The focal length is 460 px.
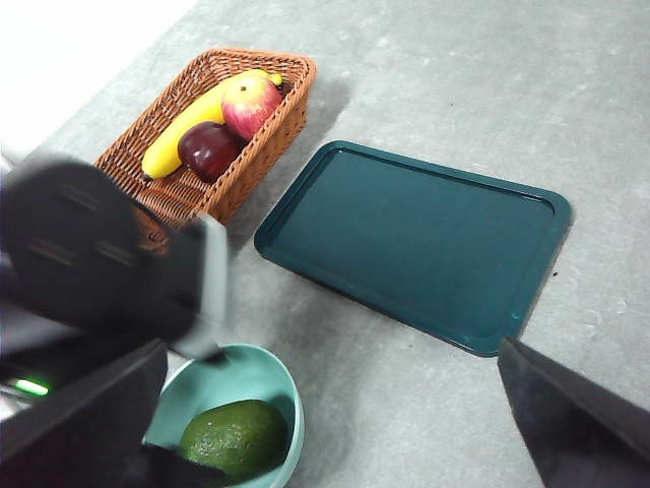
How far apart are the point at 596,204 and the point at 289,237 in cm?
28.0

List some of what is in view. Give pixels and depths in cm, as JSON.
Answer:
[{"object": "banana", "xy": [193, 122], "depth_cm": 55.0}, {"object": "dark green tray", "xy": [416, 245], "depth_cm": 41.7}]

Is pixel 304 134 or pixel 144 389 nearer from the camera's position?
pixel 144 389

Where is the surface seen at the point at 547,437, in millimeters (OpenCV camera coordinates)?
(46, 42, 99)

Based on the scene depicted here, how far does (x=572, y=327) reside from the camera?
1.119 feet

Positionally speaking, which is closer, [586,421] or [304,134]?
[586,421]

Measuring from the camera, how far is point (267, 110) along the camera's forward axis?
1.642 feet

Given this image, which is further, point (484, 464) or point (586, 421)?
point (484, 464)

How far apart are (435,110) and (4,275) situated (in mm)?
456

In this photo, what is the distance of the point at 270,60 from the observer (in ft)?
1.815

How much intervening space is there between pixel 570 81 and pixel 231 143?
1.193 ft

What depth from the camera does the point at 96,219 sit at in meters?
0.173

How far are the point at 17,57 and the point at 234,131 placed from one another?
1.487 ft

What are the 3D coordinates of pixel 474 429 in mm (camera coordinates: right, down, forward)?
(99, 131, 322)

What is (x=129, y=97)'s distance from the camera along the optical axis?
0.731 metres

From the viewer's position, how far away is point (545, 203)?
0.400 metres

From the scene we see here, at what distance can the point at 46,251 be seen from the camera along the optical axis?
0.513 feet

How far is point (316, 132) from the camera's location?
21.69 inches
